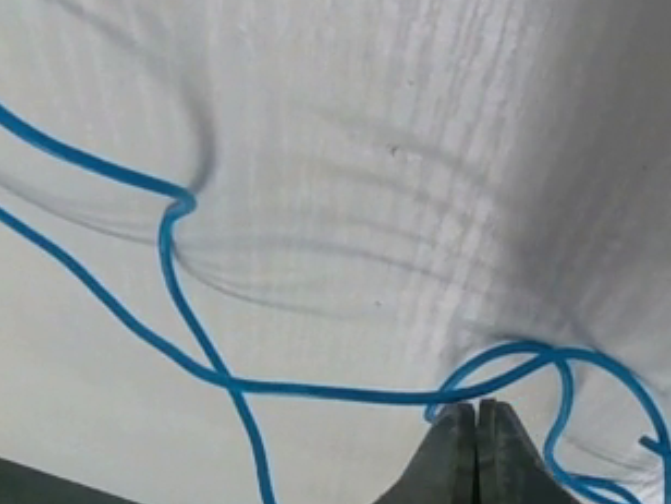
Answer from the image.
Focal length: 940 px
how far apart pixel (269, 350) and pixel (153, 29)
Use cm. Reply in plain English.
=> Roughly 8.4cm.
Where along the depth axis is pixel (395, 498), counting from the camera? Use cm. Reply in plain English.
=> Roughly 9.9cm from the viewpoint.
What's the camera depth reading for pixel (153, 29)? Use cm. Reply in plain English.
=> Around 12.0cm.
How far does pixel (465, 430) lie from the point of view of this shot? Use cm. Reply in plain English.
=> Estimated at 12.3cm.
